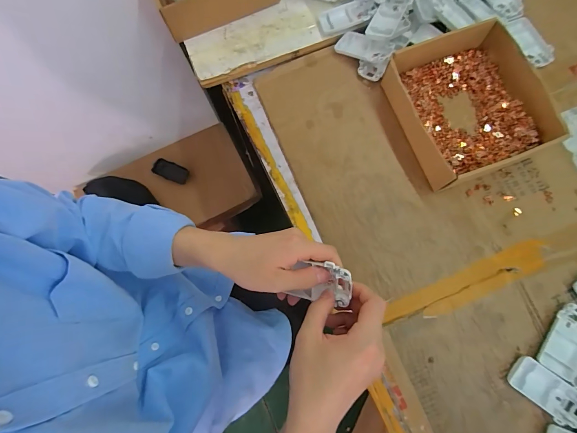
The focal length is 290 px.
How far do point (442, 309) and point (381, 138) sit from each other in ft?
0.90

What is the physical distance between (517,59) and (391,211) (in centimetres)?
28.9

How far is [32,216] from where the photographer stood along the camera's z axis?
0.902 ft

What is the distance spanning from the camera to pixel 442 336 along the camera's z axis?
411 millimetres

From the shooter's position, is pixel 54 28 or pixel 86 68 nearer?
pixel 54 28

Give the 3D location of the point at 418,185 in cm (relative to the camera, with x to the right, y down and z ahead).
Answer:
(20.4, -4.8, 45.9)

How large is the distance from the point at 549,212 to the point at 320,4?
50.3 centimetres

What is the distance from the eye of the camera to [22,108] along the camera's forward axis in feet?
2.00

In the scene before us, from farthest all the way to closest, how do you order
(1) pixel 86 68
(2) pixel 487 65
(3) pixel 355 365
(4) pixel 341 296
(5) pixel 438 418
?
(1) pixel 86 68 > (2) pixel 487 65 > (5) pixel 438 418 > (4) pixel 341 296 > (3) pixel 355 365

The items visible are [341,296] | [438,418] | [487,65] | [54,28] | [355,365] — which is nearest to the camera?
[355,365]

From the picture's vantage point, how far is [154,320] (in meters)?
0.44

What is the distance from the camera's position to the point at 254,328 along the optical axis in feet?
1.61

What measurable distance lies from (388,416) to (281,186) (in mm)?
356

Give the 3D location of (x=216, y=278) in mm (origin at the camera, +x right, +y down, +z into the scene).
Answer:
(-118, 102, 488)

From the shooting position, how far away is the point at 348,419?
3.356ft

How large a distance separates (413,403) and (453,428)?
58 millimetres

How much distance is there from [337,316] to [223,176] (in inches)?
27.07

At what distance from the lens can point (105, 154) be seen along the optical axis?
2.620ft

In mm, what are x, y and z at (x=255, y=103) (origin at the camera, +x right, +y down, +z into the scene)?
(-57, -198, 513)

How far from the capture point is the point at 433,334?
41.1 cm

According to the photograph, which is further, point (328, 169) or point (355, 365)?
point (328, 169)

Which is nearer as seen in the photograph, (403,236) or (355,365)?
(355,365)

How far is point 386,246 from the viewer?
440 millimetres
